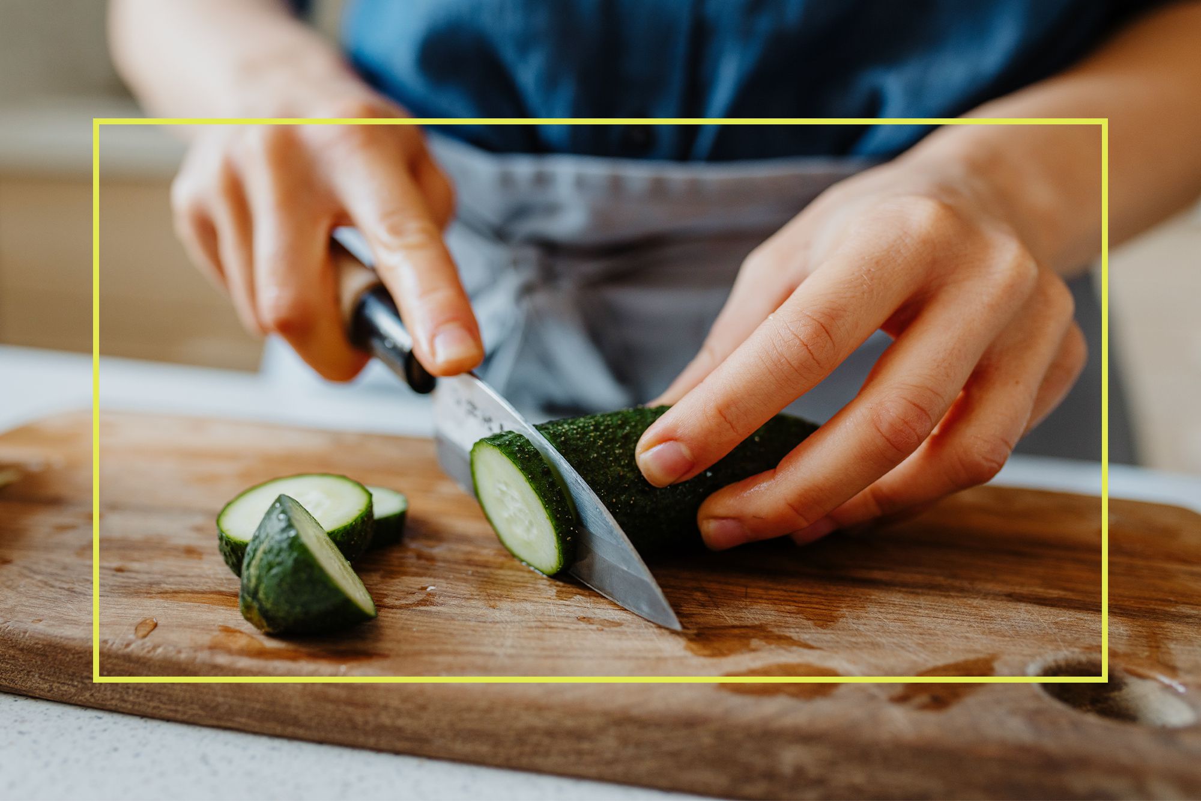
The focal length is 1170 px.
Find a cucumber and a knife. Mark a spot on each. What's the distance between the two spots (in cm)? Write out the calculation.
Cucumber: at (610, 479), depth ~ 43.9 cm
Knife: at (490, 417), depth ~ 48.2 cm
Offset across the image ~ 5.4 cm
Depth offset = 48.2 - 43.9 = 4.3 cm
Distance = sqrt(offset across the image**2 + depth offset**2) = sqrt(5.4**2 + 4.3**2) = 6.9 cm
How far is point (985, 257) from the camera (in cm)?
44.6
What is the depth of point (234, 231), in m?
0.553
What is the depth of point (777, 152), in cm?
63.5
